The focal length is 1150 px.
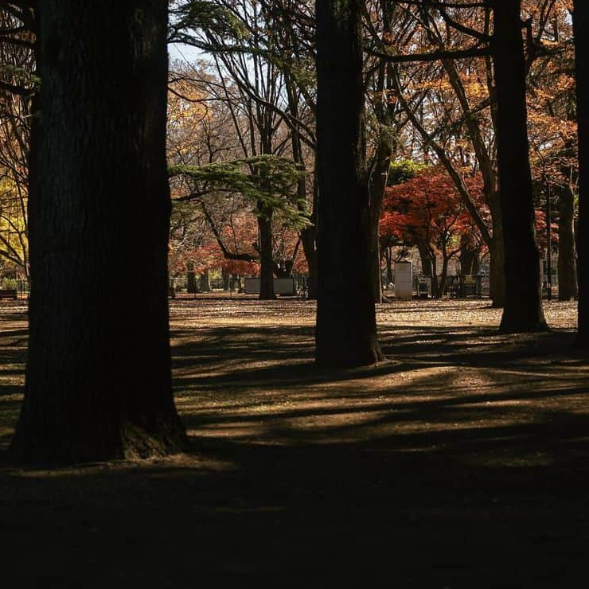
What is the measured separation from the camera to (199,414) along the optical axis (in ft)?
37.4

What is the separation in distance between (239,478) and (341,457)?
1429 mm

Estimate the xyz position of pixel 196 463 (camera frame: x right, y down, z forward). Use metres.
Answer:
(-0.69, 1.19, 8.06)

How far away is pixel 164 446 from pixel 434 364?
733cm

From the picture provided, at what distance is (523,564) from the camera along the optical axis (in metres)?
4.98

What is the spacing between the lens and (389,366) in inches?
576

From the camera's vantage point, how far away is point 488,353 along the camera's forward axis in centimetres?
1696

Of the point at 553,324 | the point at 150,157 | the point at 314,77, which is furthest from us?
the point at 553,324

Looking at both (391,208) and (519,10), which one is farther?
(391,208)

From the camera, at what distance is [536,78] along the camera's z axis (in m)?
24.0

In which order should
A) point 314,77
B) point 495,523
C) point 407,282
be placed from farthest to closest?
point 407,282 > point 314,77 > point 495,523

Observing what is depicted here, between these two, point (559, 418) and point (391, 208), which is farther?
point (391, 208)

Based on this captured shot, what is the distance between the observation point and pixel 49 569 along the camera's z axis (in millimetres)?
4838

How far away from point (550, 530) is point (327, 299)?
8.75 m

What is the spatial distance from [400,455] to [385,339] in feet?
38.0

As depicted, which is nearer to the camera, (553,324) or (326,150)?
(326,150)

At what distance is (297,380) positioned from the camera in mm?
13884

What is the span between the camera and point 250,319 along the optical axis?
28882 millimetres

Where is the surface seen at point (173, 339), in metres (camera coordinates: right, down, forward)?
(-2.33, 0.86, 21.96)

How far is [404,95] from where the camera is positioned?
35.4 metres

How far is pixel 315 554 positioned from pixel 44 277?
349cm

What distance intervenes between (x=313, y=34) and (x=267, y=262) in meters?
28.3

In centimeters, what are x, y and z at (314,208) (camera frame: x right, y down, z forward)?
(62, -260, 3499)
